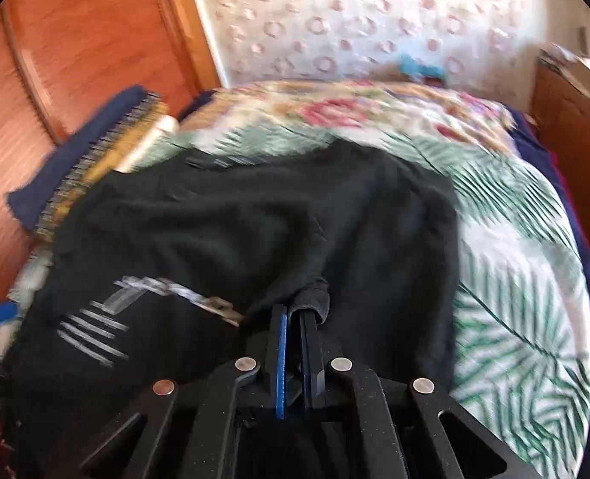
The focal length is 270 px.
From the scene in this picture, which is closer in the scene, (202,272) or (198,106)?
(202,272)

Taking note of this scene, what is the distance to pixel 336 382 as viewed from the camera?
0.247 feet

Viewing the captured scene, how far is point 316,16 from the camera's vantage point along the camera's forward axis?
1310 millimetres

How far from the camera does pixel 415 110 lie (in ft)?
2.651

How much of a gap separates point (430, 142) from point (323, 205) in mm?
160

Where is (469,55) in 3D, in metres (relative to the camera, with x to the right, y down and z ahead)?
(1.109, -1.178, 1.121)

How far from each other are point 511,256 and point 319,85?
1.127 metres

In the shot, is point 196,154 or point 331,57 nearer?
point 196,154

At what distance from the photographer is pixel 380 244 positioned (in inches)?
6.48

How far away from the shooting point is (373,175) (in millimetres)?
197

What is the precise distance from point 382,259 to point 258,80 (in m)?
2.117

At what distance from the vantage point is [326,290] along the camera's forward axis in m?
0.139

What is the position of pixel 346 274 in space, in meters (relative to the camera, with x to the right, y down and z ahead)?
(0.030, 0.020, 0.152)

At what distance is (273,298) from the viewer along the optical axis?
129mm

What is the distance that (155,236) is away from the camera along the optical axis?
0.620 feet

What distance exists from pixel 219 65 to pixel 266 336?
2314 millimetres

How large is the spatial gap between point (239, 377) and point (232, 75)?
7.554 feet

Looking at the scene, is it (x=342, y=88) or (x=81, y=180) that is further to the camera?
(x=342, y=88)

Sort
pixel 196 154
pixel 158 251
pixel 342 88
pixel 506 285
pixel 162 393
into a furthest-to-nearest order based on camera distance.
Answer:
pixel 342 88 > pixel 196 154 > pixel 158 251 > pixel 506 285 > pixel 162 393

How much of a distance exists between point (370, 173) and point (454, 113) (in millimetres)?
888

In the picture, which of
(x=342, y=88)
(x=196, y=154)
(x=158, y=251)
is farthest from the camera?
(x=342, y=88)

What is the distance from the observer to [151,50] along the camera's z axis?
2.458ft

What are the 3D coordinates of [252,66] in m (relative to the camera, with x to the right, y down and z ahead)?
(-0.325, -1.339, 1.742)
